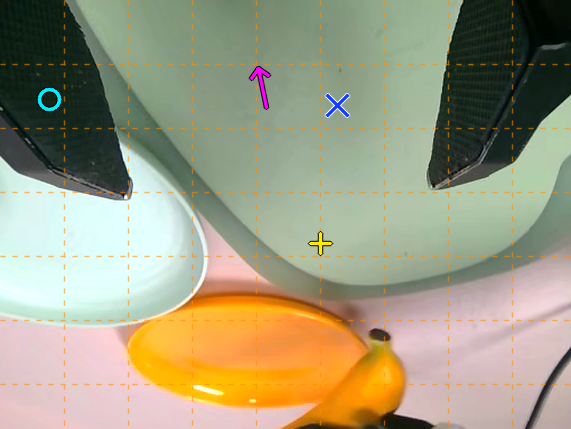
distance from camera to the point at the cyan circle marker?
76 mm
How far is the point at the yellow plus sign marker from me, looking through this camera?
269 mm
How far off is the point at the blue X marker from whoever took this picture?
197 mm
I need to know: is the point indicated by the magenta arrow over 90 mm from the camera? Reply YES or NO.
YES
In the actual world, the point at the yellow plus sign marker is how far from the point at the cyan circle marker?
206 mm
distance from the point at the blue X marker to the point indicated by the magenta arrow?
39 mm
